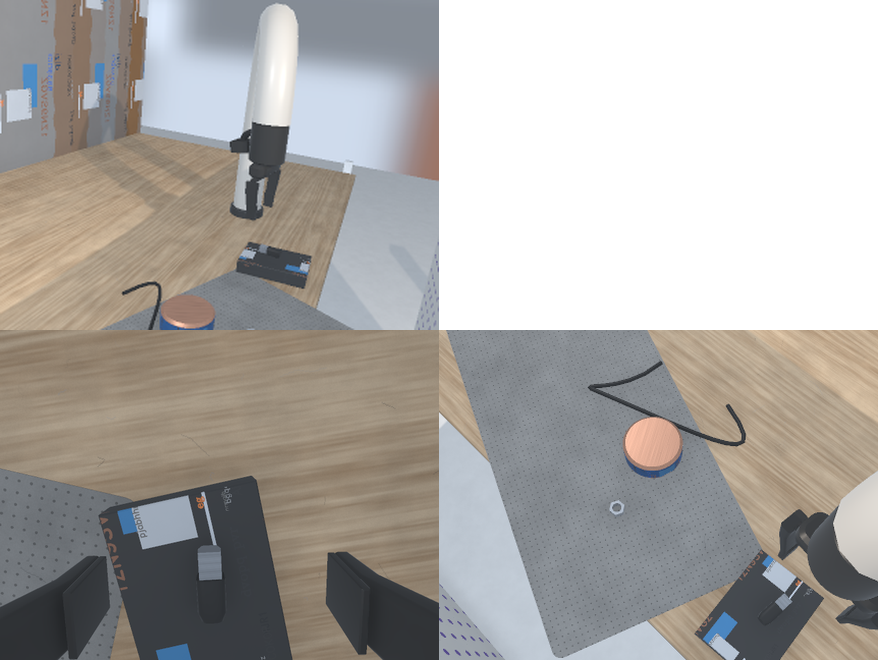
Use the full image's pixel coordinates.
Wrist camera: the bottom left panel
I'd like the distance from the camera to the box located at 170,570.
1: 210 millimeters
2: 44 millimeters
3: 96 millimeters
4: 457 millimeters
1
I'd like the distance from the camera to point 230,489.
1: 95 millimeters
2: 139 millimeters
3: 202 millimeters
3
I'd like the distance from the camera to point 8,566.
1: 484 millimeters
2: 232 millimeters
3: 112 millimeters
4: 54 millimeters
2
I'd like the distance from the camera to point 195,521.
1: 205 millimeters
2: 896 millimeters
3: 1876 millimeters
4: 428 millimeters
1
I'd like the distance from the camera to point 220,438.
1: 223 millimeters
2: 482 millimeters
1
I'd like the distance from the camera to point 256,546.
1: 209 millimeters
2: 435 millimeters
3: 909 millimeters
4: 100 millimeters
1
